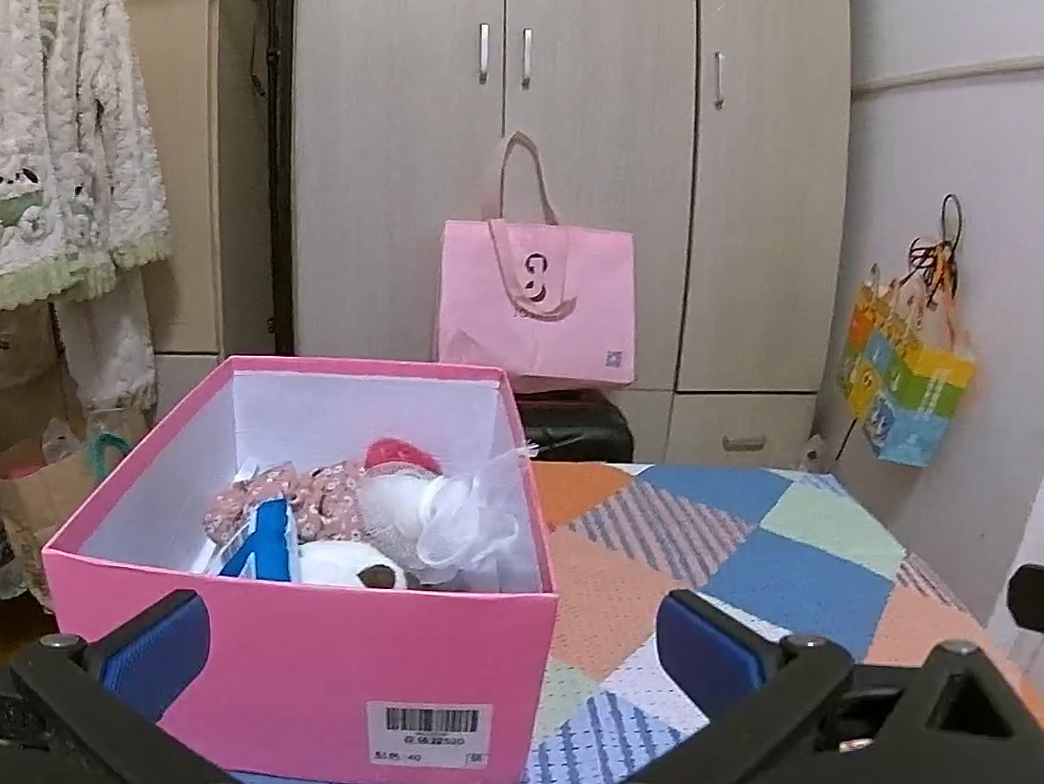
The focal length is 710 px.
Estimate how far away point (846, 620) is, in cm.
39.2
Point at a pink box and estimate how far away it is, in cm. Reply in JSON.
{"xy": [299, 683], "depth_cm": 26.1}
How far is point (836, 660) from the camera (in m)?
0.082
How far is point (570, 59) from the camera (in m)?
1.063
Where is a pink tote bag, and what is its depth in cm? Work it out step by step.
Location: (536, 301)
Edge pixels: (441, 261), (633, 261)
Span in the image = 633 - 441 = 192 px
True span ~ 31.3 cm
Distance = focal length * true span / span in the image = 710 * 31.3 / 192 = 115.7 cm
